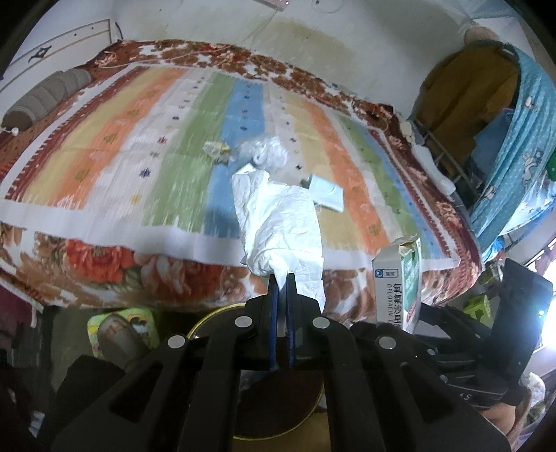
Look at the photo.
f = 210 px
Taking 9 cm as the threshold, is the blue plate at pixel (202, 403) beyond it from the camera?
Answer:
not in this picture
Range to the point at (320, 97) in cm? No need to be exact.
Answer:
97 cm
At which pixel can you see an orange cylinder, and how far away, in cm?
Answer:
orange cylinder not visible
Locate a white tissue with one point.
Answer:
(278, 223)
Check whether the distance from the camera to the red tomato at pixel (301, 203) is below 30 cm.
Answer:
red tomato not visible
Work out how far the point at (227, 395) is from the point at (354, 159). In cm, please. No need to be exact.
Answer:
76 cm
